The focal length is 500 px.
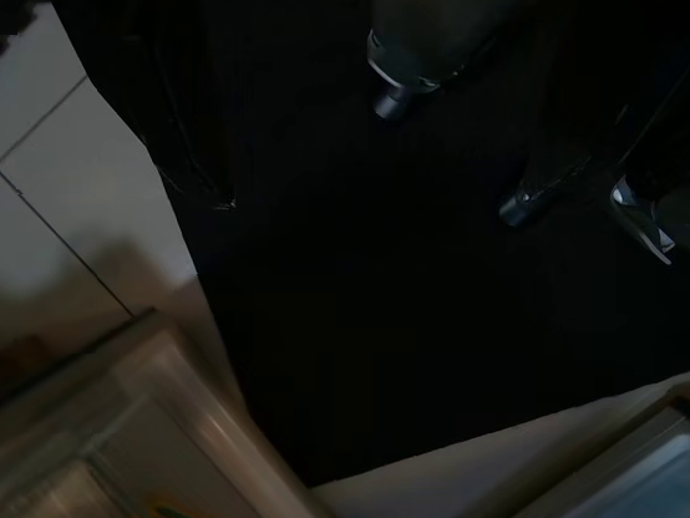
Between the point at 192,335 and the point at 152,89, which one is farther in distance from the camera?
the point at 192,335

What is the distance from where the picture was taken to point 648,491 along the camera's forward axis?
2.127ft

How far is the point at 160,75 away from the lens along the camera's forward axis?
0.064 m

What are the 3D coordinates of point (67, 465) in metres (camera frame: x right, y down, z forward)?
(-0.197, 0.147, 0.349)

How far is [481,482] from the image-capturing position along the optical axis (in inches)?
28.56

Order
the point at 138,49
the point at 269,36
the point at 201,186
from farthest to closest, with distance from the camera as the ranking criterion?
1. the point at 269,36
2. the point at 201,186
3. the point at 138,49

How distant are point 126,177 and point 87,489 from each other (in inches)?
17.33

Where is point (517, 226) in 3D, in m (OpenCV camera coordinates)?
(0.225, -0.042, 0.658)

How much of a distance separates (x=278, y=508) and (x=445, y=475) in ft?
0.810

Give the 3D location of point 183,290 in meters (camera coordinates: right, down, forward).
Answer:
(-0.226, 0.045, 0.696)

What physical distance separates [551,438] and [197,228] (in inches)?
22.74

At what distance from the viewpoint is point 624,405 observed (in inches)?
27.47

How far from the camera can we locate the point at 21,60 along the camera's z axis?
0.659 meters

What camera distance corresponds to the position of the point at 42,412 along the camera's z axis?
1.230ft

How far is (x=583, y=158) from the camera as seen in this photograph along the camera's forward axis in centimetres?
8.5

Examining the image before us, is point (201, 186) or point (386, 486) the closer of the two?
point (201, 186)

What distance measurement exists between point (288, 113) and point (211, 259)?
22.3cm

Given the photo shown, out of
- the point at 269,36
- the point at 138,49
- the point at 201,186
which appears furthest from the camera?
the point at 269,36

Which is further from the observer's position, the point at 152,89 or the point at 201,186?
the point at 201,186

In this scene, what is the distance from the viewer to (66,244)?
27.35 inches

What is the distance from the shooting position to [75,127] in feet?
2.199

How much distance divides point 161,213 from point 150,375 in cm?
21.8

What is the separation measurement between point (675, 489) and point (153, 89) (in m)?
0.783
